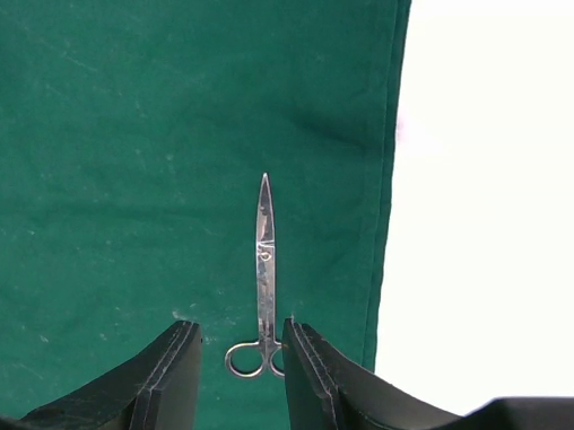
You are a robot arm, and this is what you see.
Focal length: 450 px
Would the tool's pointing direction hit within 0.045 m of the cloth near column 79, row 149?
No
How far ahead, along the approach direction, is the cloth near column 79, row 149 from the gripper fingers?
Along the gripper's pointing direction, the cloth near column 79, row 149 lies ahead of the fingertips by 4.3 in.
